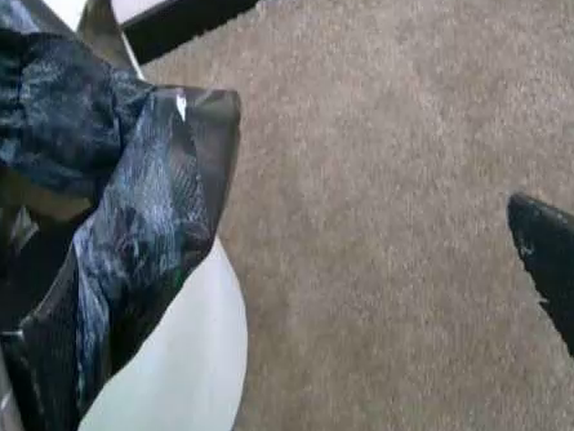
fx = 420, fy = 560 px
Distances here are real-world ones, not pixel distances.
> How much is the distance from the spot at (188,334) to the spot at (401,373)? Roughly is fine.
Around 16 centimeters.
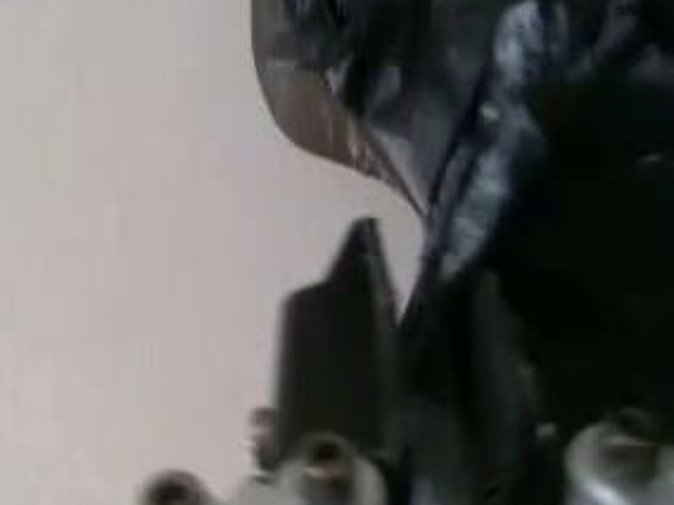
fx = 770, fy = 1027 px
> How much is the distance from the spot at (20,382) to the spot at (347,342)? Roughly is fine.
Around 24 centimeters.
